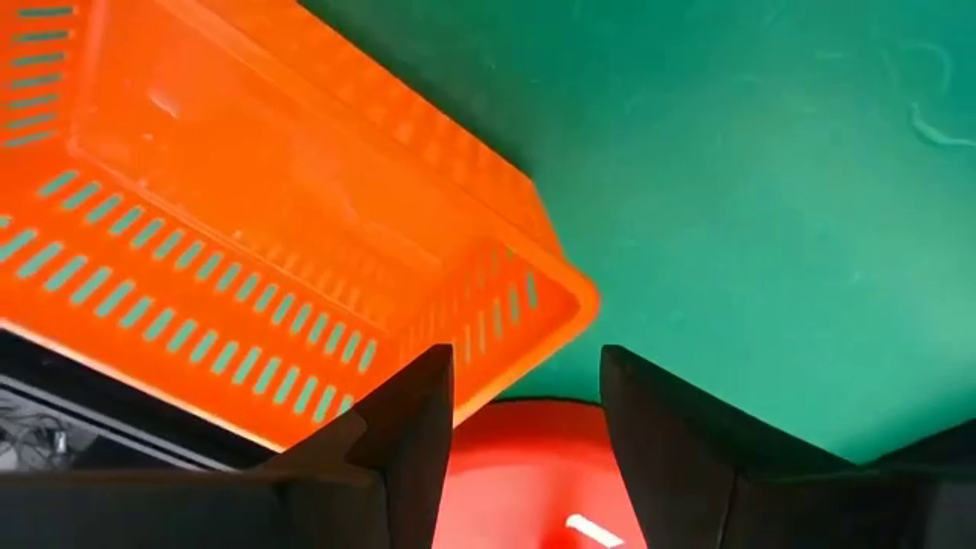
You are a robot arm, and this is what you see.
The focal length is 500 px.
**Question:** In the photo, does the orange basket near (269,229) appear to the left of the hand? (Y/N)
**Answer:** Y

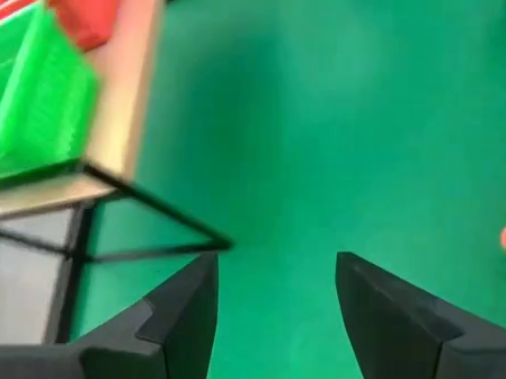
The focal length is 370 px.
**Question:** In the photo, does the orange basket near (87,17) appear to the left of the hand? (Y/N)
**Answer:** Y

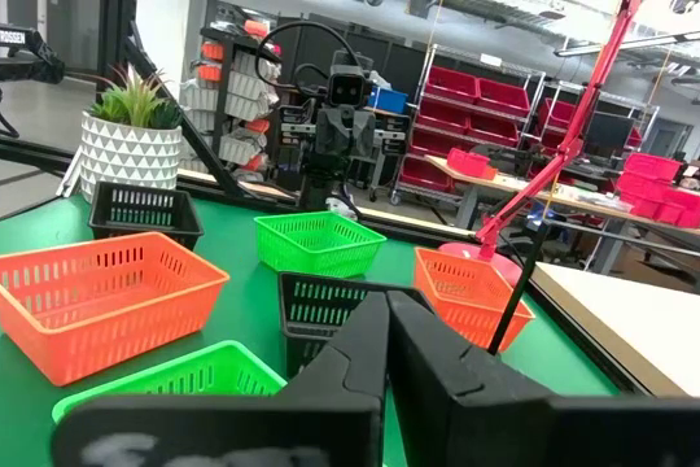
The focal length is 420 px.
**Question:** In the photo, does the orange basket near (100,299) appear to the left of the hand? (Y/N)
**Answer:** Y

